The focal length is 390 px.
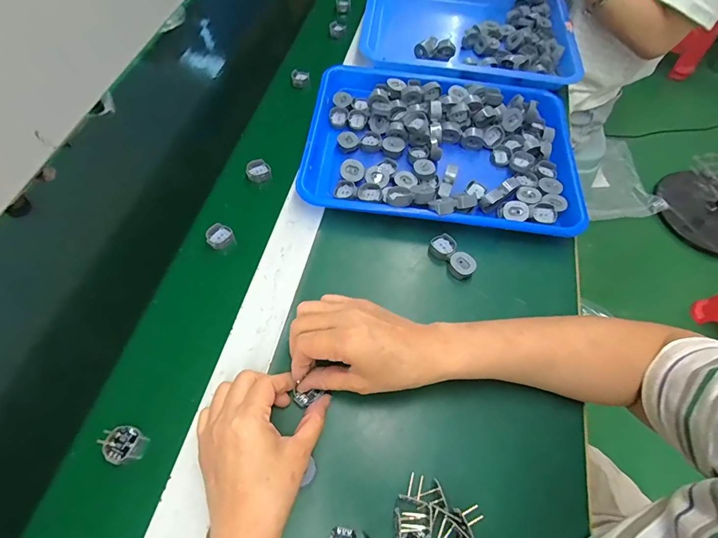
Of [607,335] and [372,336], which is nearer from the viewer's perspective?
[372,336]

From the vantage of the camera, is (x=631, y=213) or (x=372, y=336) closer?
(x=372, y=336)

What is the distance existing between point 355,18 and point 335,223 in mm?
439

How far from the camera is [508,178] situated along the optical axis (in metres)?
0.47

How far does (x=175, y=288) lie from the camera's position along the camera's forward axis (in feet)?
1.38

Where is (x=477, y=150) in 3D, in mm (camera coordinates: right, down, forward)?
(154, -154, 506)

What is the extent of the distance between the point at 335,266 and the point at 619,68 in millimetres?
670

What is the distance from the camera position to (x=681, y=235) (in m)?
1.35

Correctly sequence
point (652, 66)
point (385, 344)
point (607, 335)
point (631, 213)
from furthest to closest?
point (631, 213)
point (652, 66)
point (607, 335)
point (385, 344)

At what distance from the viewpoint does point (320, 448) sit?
0.34m

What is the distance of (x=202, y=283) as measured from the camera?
43.7 centimetres

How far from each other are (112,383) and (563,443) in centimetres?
41.6

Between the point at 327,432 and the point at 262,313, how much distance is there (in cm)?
13.2

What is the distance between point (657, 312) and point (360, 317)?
5.077ft

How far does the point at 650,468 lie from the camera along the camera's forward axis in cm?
49.4

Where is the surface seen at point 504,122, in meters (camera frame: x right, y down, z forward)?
(0.185, -0.186, 0.495)

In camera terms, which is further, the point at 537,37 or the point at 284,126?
the point at 537,37

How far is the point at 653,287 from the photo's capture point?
1.40 m

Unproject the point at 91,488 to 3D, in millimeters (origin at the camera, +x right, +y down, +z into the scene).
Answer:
(-224, 183, 325)

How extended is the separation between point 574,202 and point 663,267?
123.9 centimetres

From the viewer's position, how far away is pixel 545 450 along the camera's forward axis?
34.5 centimetres

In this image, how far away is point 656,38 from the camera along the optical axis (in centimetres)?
61.6

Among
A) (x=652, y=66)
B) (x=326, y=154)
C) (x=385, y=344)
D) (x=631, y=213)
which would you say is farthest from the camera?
(x=631, y=213)
